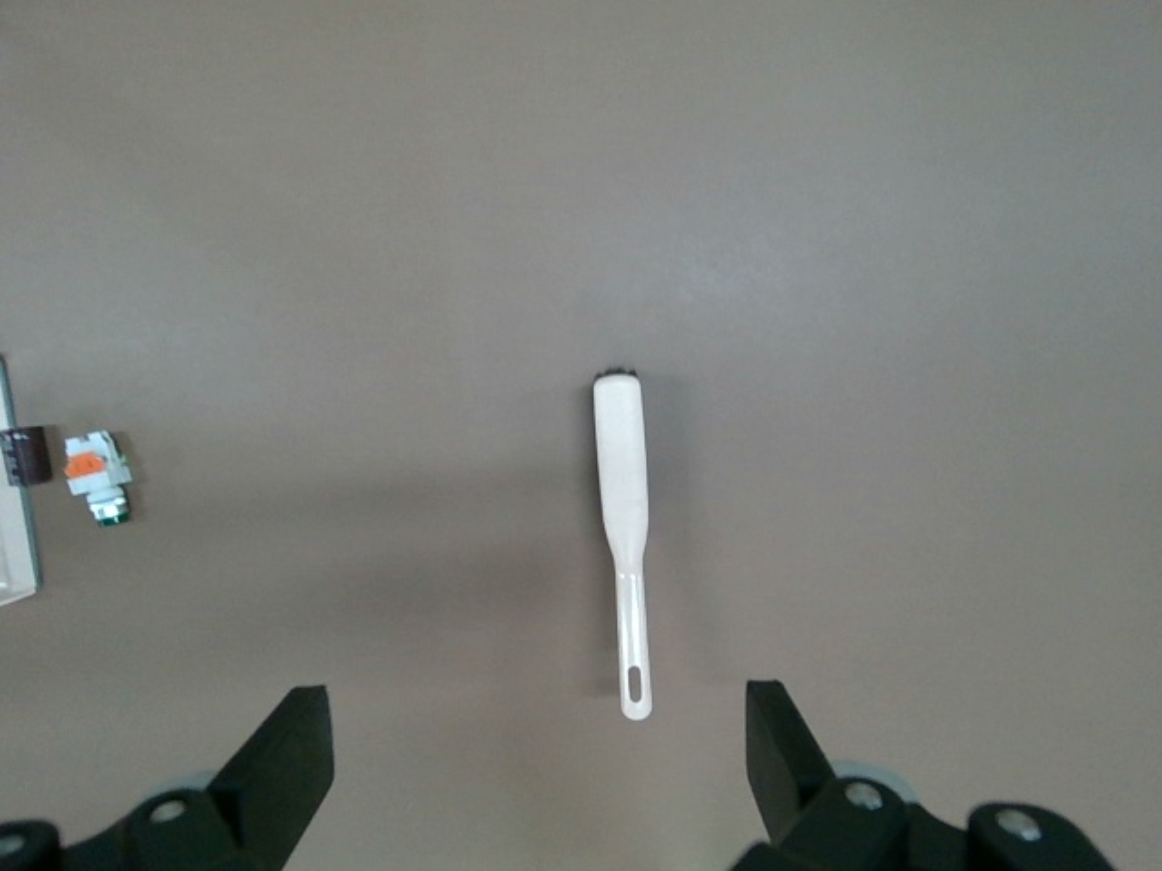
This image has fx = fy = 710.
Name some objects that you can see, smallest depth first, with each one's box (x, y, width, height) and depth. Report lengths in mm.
- white brush: [594, 370, 58, 350], 558 mm
- small white toy figure: [65, 430, 68, 96], 620 mm
- white plastic tray: [0, 359, 40, 247], 644 mm

